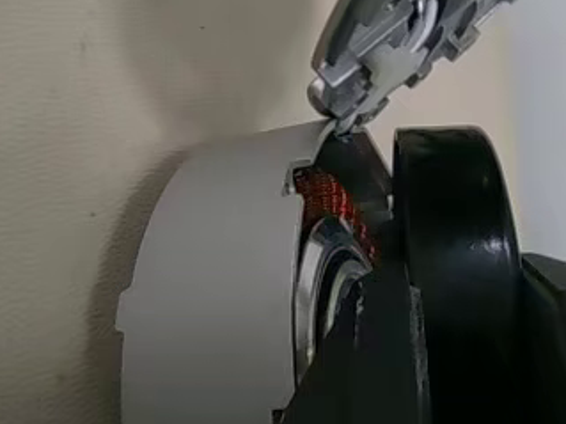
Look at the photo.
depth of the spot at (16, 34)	10.4 cm
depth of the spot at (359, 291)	8.7 cm
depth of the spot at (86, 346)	11.0 cm
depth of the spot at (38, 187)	10.5 cm
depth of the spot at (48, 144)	10.8 cm
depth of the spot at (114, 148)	12.1 cm
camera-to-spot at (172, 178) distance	12.8 cm
